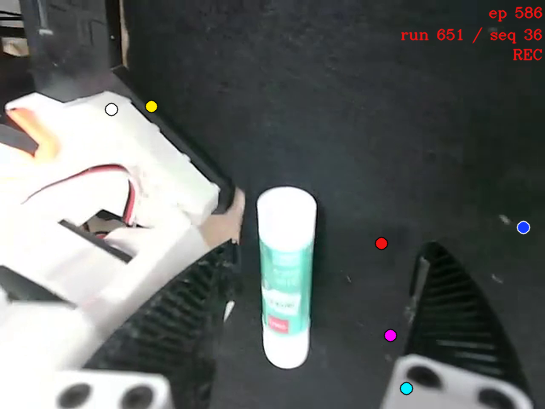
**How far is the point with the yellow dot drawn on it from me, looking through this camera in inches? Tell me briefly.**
Maybe 5.4 inches.

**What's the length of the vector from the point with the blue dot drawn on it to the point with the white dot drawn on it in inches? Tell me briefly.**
Roughly 5.5 inches in a straight line.

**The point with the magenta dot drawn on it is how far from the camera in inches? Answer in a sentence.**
I'd estimate 6.4 inches.

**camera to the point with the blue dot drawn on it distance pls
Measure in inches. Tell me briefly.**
Close to 4.7 inches.

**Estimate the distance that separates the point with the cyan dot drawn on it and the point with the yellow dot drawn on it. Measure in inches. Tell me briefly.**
About 4.6 inches apart.

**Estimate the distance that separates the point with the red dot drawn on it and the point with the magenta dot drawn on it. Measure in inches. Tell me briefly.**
Looks like 1.9 inches.

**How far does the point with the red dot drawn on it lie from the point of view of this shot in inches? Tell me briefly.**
Somewhere near 5.5 inches.

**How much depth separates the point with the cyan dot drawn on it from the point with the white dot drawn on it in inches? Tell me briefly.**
Something like 2.4 inches.

